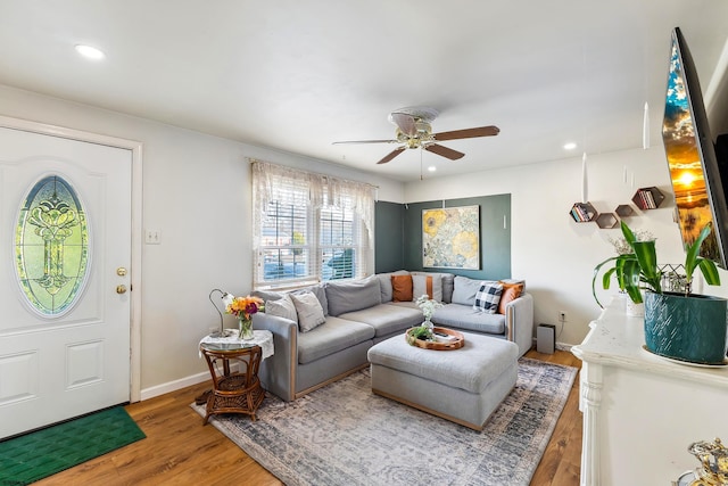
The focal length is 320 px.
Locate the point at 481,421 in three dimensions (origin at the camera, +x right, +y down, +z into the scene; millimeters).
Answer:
(851, 1292, 2322)

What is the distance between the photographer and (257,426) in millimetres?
2400

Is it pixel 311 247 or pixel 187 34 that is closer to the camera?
pixel 187 34

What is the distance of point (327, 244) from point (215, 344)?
2.24 metres

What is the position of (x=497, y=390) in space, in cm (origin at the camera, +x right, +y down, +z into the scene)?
(107, 118, 257)

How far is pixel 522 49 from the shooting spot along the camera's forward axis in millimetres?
1805

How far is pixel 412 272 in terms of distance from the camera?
18.1ft

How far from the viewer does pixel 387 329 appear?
12.4 ft

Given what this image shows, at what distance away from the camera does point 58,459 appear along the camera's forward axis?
2.05 meters

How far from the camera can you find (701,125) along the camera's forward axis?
1.14m

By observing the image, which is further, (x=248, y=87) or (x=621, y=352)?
(x=248, y=87)

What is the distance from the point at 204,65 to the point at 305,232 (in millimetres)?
2454

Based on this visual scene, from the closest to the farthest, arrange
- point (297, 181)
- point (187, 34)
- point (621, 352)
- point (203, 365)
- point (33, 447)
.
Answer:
point (621, 352)
point (187, 34)
point (33, 447)
point (203, 365)
point (297, 181)

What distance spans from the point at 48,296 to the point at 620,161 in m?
5.70

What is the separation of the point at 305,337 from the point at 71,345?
182 cm

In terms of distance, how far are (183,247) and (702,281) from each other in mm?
3990

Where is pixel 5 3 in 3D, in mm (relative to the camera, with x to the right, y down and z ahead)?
(-1635, -1088, 1463)

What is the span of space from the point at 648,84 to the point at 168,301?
13.6 ft

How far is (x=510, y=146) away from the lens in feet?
11.7

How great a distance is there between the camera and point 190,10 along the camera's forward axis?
1.51 m

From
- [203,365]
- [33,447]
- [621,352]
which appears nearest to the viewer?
[621,352]

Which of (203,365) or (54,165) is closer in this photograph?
(54,165)

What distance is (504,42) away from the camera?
5.74 feet
